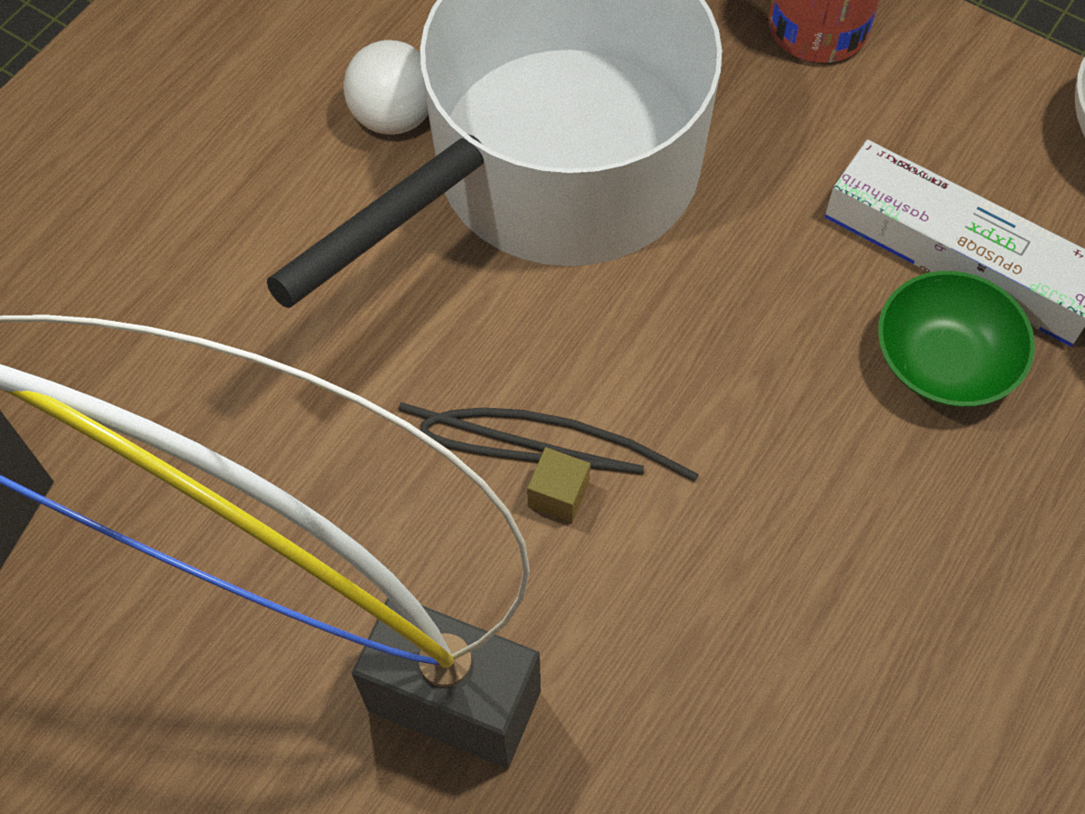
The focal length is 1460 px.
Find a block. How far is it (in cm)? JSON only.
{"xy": [558, 485], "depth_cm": 92.0}
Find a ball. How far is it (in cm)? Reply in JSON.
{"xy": [386, 87], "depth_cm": 102.7}
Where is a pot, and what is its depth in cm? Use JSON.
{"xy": [549, 116], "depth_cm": 108.4}
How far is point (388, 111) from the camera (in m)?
1.035
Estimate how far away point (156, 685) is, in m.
0.896
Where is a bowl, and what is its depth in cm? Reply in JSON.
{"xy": [956, 338], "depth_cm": 99.6}
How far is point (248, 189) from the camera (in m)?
1.061
